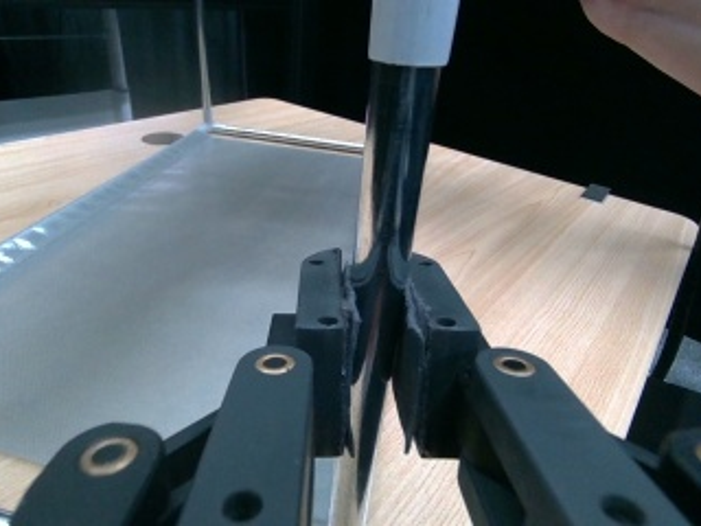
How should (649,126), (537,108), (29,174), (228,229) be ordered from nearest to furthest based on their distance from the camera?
(228,229)
(29,174)
(649,126)
(537,108)

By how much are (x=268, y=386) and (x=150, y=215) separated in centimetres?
35.1

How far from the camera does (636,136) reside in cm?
101.4

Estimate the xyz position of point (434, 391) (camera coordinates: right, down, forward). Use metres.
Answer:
(0.014, 0.021, 0.080)

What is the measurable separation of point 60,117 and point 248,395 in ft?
6.43

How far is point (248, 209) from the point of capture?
1.334 feet

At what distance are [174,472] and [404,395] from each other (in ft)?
0.14

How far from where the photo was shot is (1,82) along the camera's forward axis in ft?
5.12

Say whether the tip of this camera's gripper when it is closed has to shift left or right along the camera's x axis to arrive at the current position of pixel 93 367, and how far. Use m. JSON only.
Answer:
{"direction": "left", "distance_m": 0.133}

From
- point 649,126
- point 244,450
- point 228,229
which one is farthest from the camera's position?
point 649,126

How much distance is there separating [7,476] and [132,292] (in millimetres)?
128

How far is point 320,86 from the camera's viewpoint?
159.2 cm

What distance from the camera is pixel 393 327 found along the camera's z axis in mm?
94

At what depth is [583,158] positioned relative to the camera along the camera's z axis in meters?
1.09

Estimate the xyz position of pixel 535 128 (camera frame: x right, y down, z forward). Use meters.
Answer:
(0.422, -0.309, 1.118)

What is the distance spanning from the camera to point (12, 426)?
199 millimetres

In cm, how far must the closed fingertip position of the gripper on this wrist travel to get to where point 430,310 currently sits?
3.2

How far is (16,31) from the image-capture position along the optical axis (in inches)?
60.94

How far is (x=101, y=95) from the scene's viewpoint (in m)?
1.72

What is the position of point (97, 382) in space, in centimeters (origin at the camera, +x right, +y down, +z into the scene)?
(-12.5, 5.9, 22.5)

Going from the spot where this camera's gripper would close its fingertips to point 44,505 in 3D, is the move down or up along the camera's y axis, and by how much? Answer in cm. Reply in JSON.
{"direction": "down", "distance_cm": 1.7}

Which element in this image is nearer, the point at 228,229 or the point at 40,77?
the point at 228,229

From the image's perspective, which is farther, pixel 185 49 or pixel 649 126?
pixel 185 49

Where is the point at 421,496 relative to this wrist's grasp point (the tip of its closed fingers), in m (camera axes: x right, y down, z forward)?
(0.027, 0.088, 0.082)

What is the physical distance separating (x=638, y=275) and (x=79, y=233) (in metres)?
0.43

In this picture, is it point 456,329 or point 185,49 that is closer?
point 456,329

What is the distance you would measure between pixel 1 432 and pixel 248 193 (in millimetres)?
281
